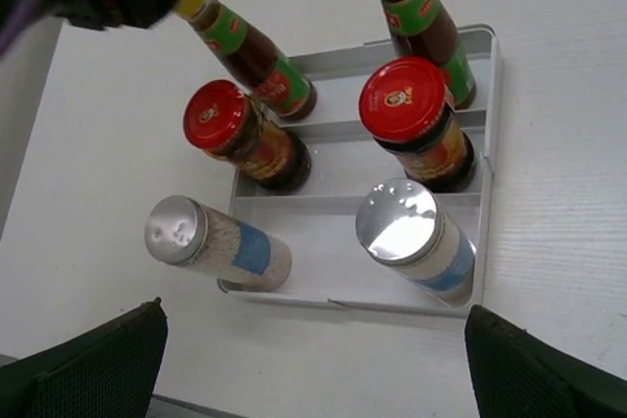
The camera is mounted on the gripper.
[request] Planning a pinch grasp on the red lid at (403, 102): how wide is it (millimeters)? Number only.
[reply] 64
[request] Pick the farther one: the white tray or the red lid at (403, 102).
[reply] white tray
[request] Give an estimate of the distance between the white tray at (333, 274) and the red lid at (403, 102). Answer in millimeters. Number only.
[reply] 204
